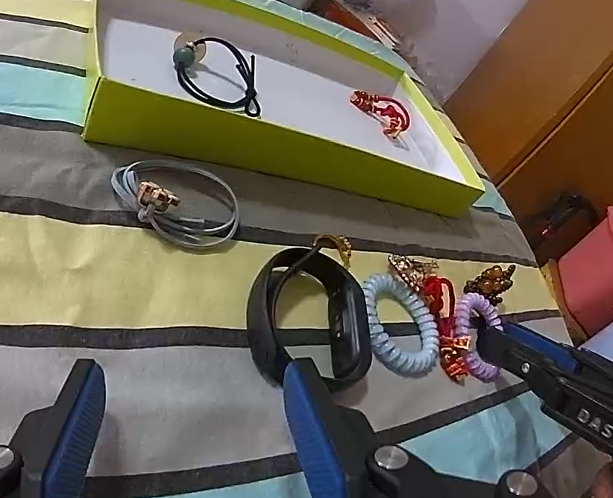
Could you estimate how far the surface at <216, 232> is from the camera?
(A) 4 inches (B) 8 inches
B

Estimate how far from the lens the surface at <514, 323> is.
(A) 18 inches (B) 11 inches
B

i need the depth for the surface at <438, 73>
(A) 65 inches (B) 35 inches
A

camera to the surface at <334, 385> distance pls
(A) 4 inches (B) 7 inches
B

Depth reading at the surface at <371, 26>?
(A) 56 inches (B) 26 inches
A

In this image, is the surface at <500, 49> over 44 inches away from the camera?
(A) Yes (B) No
A

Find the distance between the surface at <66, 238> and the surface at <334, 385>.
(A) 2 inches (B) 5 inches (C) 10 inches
B

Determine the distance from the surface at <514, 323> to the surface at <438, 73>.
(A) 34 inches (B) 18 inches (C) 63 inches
C

